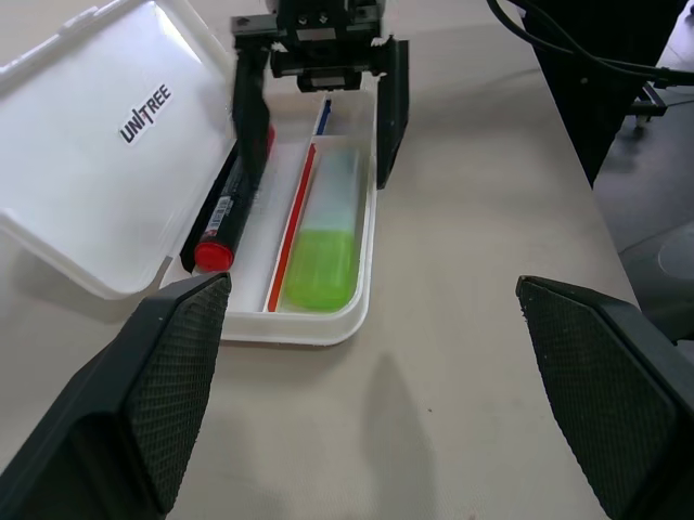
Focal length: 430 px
[request] In the actual world, the pencil case at (325,313) is how far from the surface at (611,496) in millimeters?
[reply] 120
[request] How far does the surface at (267,273) sit from the surface at (524,127) in millimeters?
[reply] 193
[request] I need to know if the pencil case at (325,313) is closer than 80 mm to the camera. Yes or no?
[reply] No
[request] is the surface at (37,226) behind the surface at (524,127) depth-wise
Yes or no?
[reply] No
[request] Compare the depth of the surface at (449,267) and the surface at (116,466); which is closer to the camera?
[reply] surface at (116,466)
